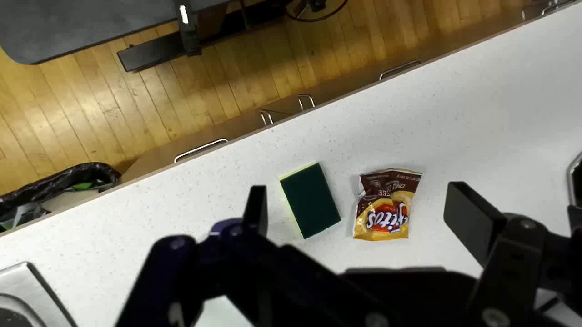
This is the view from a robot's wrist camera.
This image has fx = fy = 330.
The distance between the lens and the spot at pixel (193, 147) is 1.04 meters.
The estimated depth of the spot at pixel (253, 34) from the camera is 1.31 meters.
In this image, the depth of the spot at pixel (225, 123) is roughly 1.29 meters.
How much farther the spot at pixel (551, 148) is than the spot at pixel (516, 247) from the camera: 0.58 meters.
From where the picture was taken, the spot at pixel (294, 30) is about 1.35 meters away.
Looking through the camera, the spot at pixel (230, 103) is about 1.34 meters away.
